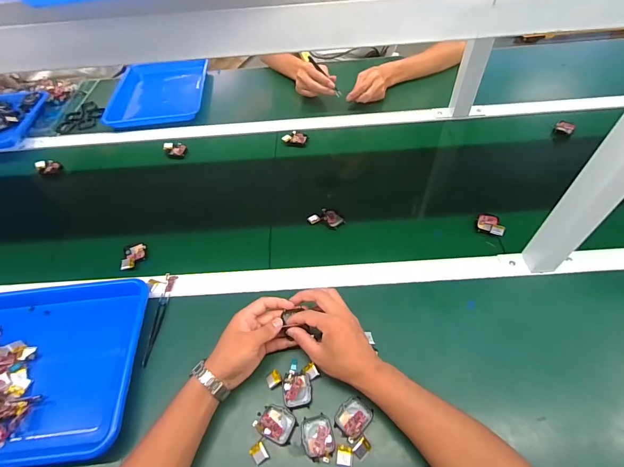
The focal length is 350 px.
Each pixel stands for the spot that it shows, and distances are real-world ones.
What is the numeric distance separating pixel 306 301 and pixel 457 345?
232 millimetres

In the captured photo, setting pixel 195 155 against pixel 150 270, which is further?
pixel 195 155

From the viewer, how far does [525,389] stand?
1.502ft

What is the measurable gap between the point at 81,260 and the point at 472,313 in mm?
664

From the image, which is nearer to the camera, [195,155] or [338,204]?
[195,155]

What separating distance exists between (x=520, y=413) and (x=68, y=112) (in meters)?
1.17

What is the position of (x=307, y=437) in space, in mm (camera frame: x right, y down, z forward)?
(-6, 257, 436)

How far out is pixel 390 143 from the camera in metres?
0.97

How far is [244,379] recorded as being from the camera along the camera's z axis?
0.46 meters

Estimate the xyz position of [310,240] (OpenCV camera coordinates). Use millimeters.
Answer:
(-2, 13, 638)

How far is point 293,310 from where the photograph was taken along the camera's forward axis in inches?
19.21

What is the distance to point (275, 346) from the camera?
49.3 centimetres

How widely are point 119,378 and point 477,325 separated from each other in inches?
20.09

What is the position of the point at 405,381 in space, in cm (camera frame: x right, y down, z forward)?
(11.5, 18.2, 42.6)

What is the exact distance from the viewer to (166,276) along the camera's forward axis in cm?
59.2

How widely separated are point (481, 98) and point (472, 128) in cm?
43.6

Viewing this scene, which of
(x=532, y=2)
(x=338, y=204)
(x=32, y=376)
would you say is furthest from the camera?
(x=338, y=204)

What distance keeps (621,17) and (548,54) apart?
0.78m

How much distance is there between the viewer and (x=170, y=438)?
0.40 m

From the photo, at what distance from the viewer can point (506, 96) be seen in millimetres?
1086

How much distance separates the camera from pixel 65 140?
859mm

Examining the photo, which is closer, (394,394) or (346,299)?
(394,394)

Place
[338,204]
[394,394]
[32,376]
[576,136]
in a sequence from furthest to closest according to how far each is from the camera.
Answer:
[338,204], [576,136], [32,376], [394,394]
